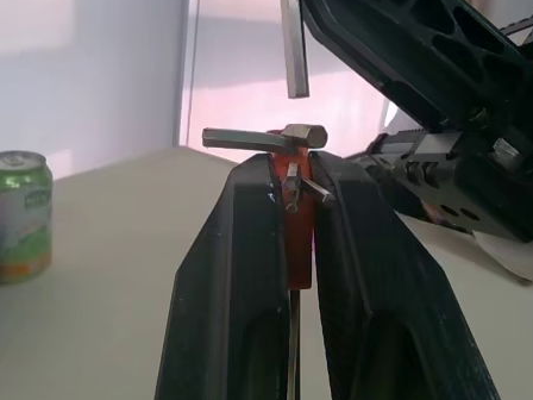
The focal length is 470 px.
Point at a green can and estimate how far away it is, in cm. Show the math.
Position in the image: (14, 179)
Endpoints: (14, 150), (14, 281)
Apparent size = 281 − 150 = 131 px
Real size ≈ 12.5 cm
Distance from the camera = focal length × real size / apparent size = 470 × 12.5 / 131 = 44.8 cm
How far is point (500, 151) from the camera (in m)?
0.107
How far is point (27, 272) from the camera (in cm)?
45.0
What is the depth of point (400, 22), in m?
0.101
